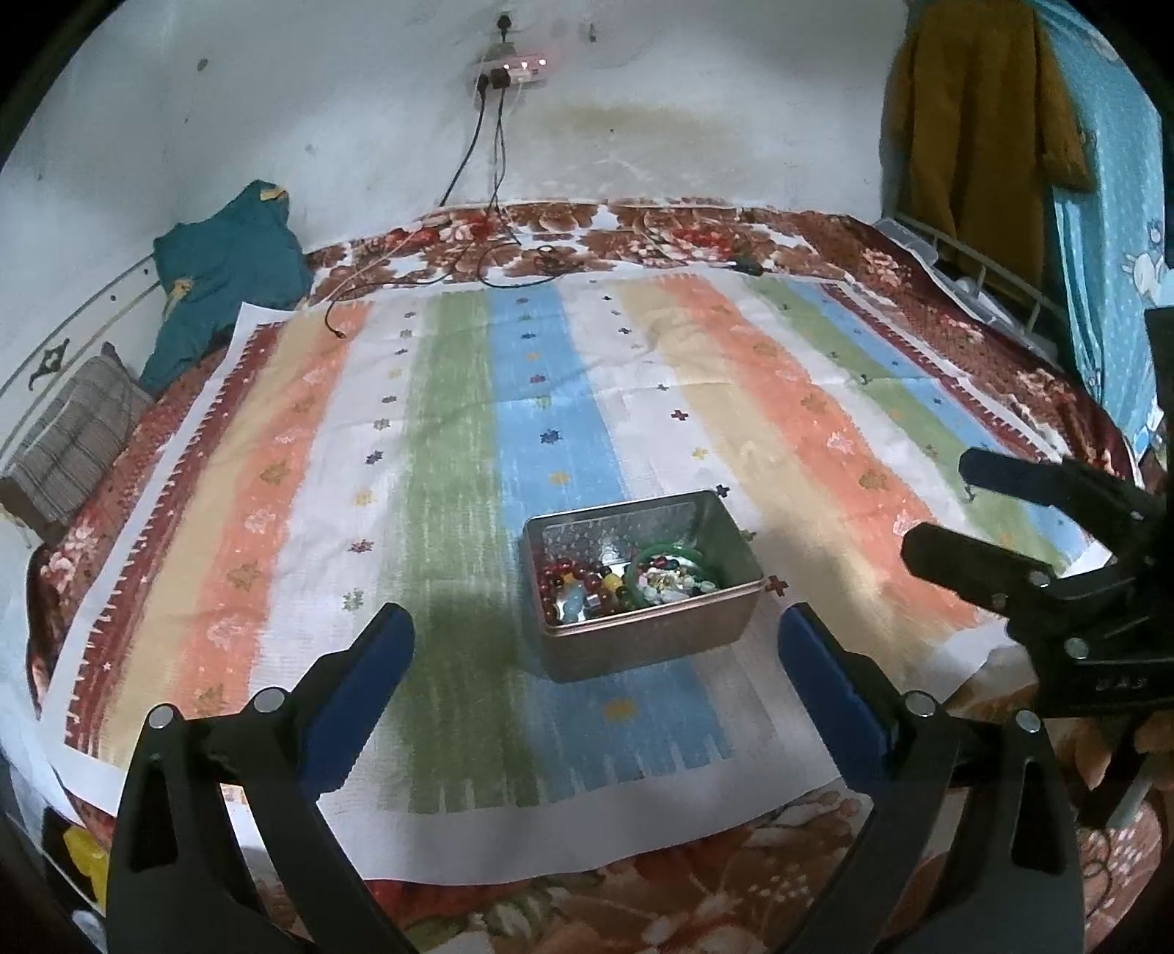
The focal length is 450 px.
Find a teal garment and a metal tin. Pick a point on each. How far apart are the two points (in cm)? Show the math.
Teal garment: at (238, 256), depth: about 67.1 cm
Metal tin: at (601, 534), depth: about 32.6 cm
Gap in the image plane: about 96.8 cm
Depth gap = 67.1 - 32.6 = 34.5 cm
Total distance = sqrt(gap in the image plane^2 + depth gap^2) = sqrt(96.8^2 + 34.5^2) = 102.8 cm
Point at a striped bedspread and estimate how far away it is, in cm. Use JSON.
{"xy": [332, 478], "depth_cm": 40.8}
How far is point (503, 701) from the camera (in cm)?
26.0
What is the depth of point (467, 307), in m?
0.692
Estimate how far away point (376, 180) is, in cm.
82.8
